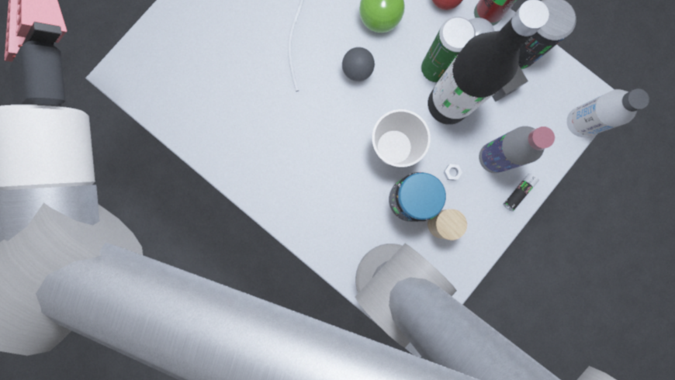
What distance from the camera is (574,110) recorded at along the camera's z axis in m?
0.680

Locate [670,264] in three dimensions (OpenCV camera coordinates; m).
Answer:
(1.228, 0.273, 1.440)

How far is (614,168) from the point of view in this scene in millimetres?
1469

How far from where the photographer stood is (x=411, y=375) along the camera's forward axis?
0.239 metres

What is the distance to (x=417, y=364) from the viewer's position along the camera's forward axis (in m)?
0.250

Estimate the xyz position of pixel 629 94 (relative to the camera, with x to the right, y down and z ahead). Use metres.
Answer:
(0.422, -0.138, 0.565)

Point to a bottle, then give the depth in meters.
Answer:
[515,148], 0.563 meters

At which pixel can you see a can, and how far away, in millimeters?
(446,46), 570 millimeters

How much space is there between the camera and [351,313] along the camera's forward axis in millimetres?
1422

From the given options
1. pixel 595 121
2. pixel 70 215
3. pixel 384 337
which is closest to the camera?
pixel 70 215

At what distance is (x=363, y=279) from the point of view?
63.6cm

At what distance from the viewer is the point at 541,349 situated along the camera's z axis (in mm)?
1414

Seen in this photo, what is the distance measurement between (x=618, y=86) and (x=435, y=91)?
1274 mm

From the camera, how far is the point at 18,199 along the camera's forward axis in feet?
0.982

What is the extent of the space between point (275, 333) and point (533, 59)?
0.625 metres

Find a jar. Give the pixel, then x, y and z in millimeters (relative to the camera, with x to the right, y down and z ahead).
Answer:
(417, 197), at (119, 11, 581)

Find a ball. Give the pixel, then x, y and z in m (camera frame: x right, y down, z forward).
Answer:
(358, 63), at (0.034, -0.207, 0.646)

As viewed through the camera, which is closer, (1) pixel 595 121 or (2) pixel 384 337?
(1) pixel 595 121

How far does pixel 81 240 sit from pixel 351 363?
0.735 ft

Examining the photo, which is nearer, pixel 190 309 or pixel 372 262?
pixel 190 309

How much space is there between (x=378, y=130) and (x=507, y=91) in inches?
8.92
